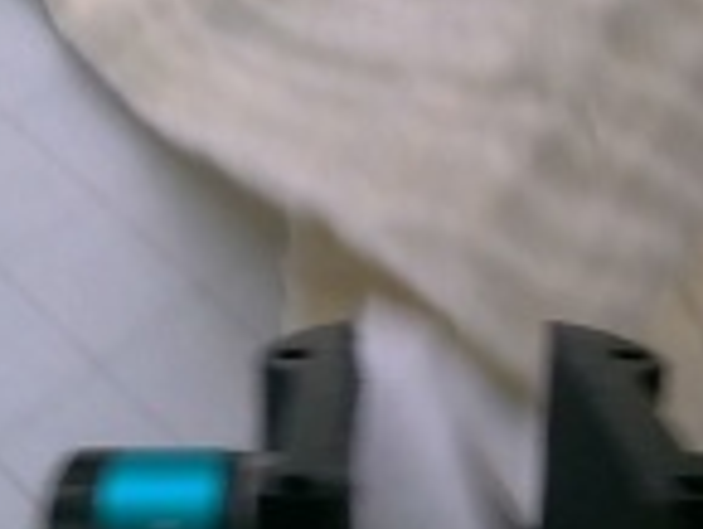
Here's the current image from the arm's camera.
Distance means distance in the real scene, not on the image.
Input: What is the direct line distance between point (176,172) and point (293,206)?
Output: approximately 0.9 inches
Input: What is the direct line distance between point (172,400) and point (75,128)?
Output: approximately 2.2 inches
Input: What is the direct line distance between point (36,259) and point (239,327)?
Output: approximately 1.3 inches
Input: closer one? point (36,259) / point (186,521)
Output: point (186,521)
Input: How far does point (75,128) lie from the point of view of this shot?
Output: approximately 7.0 inches
